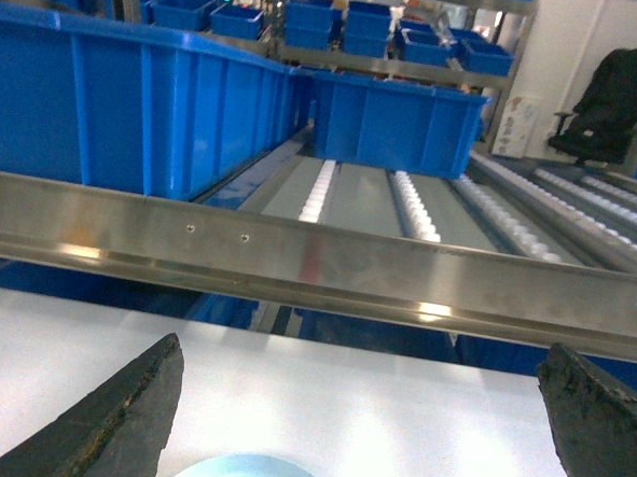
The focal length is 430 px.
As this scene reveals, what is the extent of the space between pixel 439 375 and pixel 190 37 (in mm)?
454

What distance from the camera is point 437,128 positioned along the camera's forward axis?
0.88m

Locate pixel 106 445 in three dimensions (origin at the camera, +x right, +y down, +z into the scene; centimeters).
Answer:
(-3.4, 3.4, 6.8)

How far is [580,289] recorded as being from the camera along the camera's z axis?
17.11 inches

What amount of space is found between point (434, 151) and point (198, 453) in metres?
0.73

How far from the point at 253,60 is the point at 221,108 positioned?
4.61 inches

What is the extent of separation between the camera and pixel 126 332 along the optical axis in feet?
1.69

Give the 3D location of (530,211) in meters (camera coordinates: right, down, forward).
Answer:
(0.374, -0.047, 0.752)

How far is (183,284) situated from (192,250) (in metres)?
0.04

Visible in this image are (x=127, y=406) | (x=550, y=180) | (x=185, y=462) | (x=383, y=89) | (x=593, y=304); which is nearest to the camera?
(x=127, y=406)

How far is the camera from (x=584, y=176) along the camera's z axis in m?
1.25

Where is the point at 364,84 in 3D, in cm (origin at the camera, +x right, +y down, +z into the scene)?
(9.0, -29.9, 84.2)

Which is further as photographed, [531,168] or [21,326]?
[531,168]

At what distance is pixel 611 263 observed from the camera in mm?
503

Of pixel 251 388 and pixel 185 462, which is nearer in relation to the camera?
pixel 185 462

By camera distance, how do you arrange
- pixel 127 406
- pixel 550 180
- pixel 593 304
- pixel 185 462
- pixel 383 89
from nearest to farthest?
pixel 127 406
pixel 185 462
pixel 593 304
pixel 383 89
pixel 550 180

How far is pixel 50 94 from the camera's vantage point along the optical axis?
1.350 ft

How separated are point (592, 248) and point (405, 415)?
336mm

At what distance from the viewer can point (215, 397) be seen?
44.9 centimetres

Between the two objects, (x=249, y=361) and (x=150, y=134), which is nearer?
(x=150, y=134)

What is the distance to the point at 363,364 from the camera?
1.704 ft

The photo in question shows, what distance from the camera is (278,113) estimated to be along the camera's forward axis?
853 millimetres

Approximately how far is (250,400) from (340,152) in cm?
58.9
